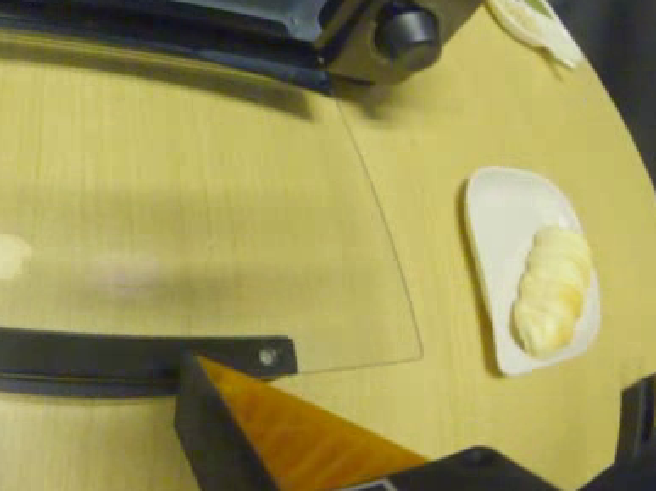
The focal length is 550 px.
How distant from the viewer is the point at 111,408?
0.173 m

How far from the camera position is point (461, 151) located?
344 mm

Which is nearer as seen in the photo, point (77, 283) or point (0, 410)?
point (0, 410)

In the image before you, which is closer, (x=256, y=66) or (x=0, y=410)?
(x=0, y=410)

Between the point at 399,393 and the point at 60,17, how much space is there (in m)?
0.241

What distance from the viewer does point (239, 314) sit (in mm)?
214

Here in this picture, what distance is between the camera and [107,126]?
0.213 meters

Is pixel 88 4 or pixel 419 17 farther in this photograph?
pixel 419 17

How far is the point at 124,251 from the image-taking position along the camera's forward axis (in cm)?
19.7

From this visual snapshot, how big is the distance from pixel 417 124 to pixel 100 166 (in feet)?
0.652

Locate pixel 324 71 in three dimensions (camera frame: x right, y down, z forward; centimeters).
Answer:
(0.3, -9.8, 27.4)

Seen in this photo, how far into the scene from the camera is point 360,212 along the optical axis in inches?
10.67

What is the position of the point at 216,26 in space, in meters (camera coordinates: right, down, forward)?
(-0.045, -0.113, 0.231)

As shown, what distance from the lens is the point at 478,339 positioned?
0.287m

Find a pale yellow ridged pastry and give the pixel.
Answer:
[553, 288]

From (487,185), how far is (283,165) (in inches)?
5.83

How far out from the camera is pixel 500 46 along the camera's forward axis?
1.511ft

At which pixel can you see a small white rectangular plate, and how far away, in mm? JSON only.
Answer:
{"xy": [502, 224], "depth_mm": 333}

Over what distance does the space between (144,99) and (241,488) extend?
0.193 m
